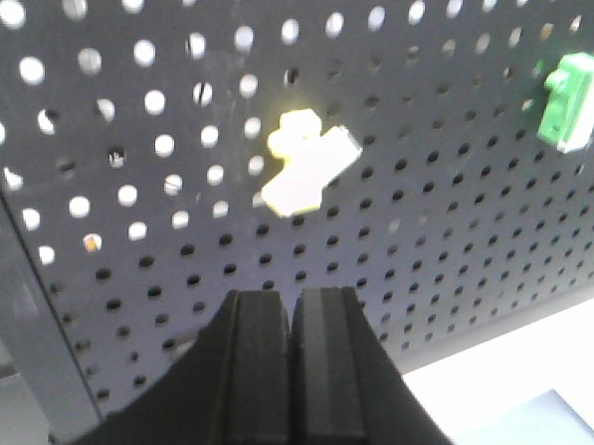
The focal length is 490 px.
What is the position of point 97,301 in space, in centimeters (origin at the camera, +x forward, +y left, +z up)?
(19.3, 7.8, -3.1)

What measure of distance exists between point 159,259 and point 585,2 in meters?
0.205

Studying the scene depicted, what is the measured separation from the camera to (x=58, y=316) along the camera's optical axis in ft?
0.624

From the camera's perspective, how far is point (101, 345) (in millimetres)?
205

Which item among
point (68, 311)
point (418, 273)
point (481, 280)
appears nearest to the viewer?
point (68, 311)

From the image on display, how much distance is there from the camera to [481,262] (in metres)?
0.273

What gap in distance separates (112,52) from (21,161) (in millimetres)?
46

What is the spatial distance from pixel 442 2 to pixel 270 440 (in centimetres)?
16.6

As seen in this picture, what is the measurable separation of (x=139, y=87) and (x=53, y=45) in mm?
27

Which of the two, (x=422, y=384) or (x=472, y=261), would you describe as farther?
(x=422, y=384)

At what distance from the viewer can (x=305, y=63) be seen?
0.171m

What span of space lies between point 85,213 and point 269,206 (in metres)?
0.069

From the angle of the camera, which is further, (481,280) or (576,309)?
(576,309)

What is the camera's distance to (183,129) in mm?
168

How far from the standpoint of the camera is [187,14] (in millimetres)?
148

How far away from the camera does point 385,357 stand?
0.086m

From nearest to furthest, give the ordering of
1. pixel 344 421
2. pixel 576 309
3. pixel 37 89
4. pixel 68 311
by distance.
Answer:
1. pixel 344 421
2. pixel 37 89
3. pixel 68 311
4. pixel 576 309

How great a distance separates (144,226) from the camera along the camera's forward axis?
0.603ft

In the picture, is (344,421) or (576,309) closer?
(344,421)

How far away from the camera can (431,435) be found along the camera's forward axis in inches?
2.66

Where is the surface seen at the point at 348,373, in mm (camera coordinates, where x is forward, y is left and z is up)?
(80, -8, -24)

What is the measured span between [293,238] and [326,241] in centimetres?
1.7

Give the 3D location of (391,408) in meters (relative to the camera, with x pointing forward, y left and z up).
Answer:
(0.073, -0.014, -0.027)
